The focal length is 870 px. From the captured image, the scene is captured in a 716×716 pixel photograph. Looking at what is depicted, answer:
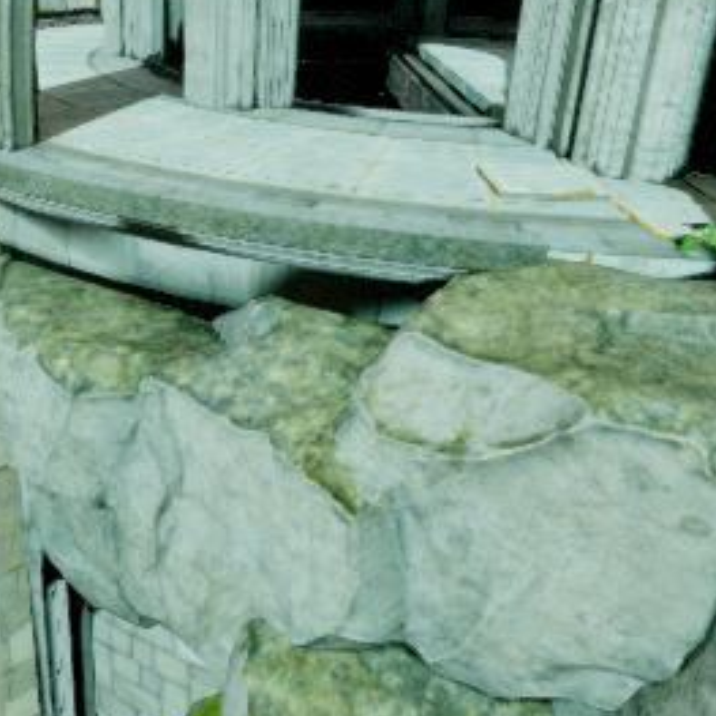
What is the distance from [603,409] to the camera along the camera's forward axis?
12.6 ft

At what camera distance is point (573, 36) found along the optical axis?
744cm

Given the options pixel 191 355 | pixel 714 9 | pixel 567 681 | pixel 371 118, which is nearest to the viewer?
pixel 567 681

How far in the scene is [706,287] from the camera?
16.8ft

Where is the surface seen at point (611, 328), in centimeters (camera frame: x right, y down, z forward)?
(128, -17, 474)

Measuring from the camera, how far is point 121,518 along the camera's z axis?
5856 mm

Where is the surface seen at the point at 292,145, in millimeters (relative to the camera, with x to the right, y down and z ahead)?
(-595, -1850, 7432)

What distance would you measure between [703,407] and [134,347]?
337 cm

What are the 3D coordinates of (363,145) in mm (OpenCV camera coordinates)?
(12, -1875, 7602)

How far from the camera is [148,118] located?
26.4 ft

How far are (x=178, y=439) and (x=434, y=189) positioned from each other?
2.72 m

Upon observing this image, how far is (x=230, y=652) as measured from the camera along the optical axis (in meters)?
5.39

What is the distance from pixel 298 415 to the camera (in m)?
4.99

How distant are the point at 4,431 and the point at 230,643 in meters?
2.19

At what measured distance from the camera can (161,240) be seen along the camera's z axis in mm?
5903

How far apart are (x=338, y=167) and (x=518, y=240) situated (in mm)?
2116

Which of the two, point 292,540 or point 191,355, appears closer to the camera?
point 292,540

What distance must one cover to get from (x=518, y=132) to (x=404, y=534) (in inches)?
190

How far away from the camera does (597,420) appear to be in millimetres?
3823

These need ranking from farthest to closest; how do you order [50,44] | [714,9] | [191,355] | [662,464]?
[50,44], [714,9], [191,355], [662,464]

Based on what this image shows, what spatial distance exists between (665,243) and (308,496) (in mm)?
2848

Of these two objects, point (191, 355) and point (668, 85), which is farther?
point (668, 85)

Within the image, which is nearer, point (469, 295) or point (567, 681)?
point (567, 681)
